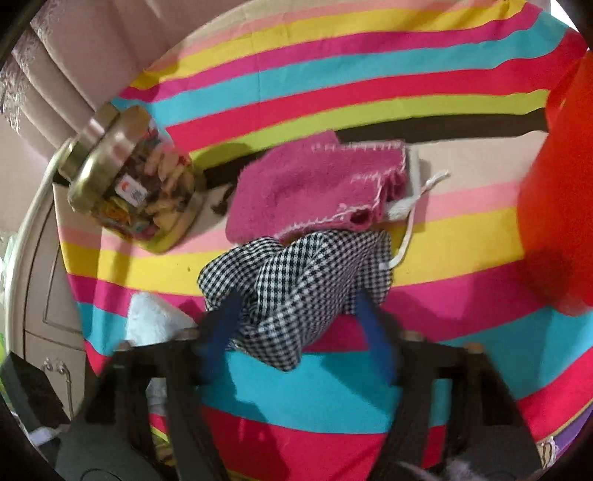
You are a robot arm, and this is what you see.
Between the surface at (214,176) and the surface at (293,201), the one that comes first in depth is the surface at (293,201).
Between the surface at (274,179) and the surface at (469,251), the one that comes first in depth is the surface at (469,251).
Between the surface at (479,275) and the surface at (472,176), the one that comes first in depth is the surface at (479,275).
